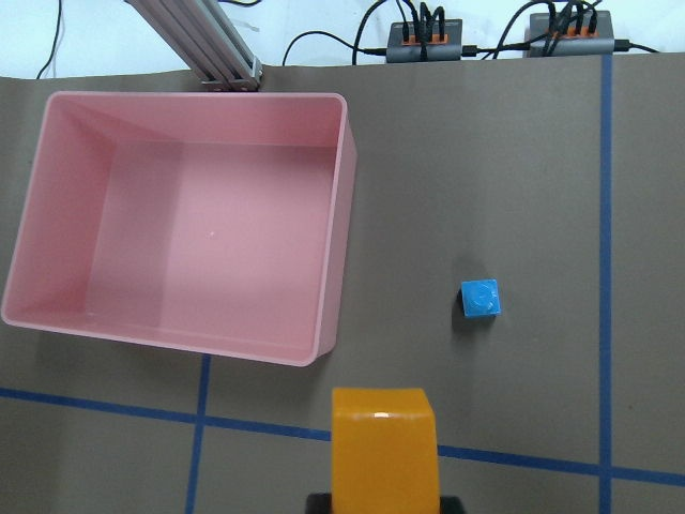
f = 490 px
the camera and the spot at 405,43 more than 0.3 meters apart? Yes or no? yes
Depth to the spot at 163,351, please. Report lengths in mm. 545 millimeters or so.
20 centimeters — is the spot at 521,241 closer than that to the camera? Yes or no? no
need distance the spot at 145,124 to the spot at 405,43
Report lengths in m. Best guess: 0.338 meters.
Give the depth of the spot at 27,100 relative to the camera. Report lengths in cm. The spot at 27,100 sits about 65.7 centimeters away.
